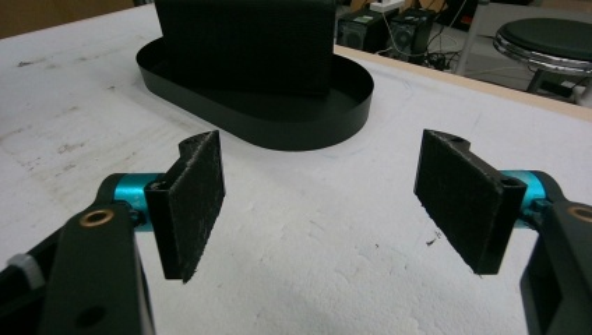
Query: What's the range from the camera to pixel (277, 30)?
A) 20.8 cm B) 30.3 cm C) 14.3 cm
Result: B)
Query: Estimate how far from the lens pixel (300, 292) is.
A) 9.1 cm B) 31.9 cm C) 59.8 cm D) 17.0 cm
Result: D)
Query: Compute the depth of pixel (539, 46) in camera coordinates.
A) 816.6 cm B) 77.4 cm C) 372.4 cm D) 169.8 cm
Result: B)
